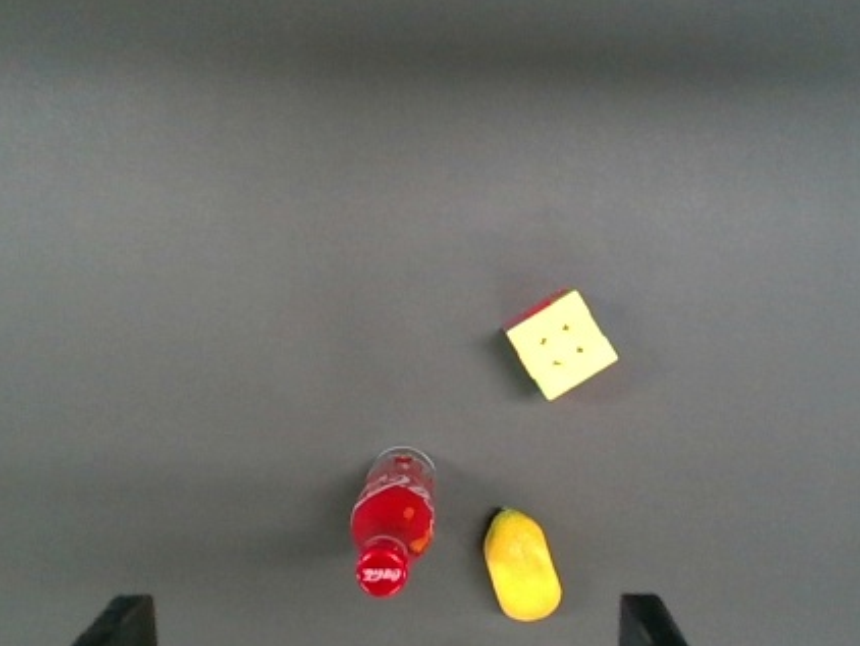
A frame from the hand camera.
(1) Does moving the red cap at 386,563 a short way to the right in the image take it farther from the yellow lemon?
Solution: no
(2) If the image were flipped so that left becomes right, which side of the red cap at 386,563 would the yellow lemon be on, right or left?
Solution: left
